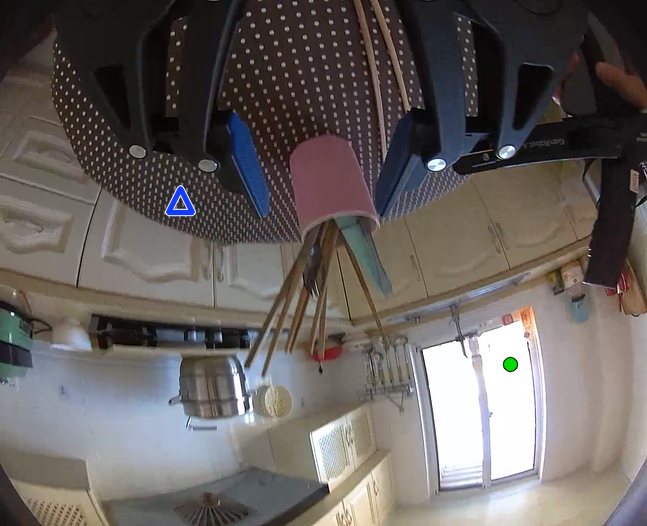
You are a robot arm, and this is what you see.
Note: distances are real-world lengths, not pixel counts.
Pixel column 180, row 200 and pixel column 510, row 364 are 1.94 m apart.
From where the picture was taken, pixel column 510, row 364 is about 1.28 m away.
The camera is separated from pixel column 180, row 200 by 0.29 m.
